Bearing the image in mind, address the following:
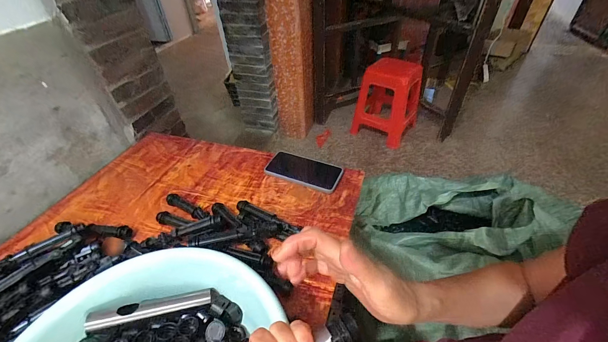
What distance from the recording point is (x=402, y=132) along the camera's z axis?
1745 millimetres

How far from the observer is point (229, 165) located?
62.6 cm

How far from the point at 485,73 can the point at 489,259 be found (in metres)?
2.19

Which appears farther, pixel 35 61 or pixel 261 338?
pixel 35 61

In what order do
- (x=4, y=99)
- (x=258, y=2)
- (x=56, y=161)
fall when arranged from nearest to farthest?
1. (x=4, y=99)
2. (x=56, y=161)
3. (x=258, y=2)

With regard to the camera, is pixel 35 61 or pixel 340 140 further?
pixel 340 140

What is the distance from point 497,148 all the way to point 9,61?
204.6cm

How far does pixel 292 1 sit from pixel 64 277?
1.33 m

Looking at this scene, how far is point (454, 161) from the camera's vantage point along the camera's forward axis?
5.162ft

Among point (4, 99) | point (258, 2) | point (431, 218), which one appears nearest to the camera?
point (4, 99)

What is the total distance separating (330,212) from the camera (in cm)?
51.7

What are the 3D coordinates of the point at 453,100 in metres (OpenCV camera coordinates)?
(0.955, -0.449, 1.716)

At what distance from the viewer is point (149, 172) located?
62.7cm

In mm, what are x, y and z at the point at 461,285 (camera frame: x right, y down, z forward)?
(169, 122, 288)

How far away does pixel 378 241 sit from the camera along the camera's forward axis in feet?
2.21

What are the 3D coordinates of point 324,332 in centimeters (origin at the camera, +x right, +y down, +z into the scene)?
(1.7, 13.2, 22.0)

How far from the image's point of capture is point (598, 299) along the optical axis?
0.19 meters

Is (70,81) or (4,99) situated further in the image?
(70,81)

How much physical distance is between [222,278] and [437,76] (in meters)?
2.25

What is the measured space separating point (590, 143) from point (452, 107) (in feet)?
2.46

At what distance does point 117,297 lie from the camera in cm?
34.2

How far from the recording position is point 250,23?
1314 mm

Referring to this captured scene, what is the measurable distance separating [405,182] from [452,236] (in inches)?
7.70
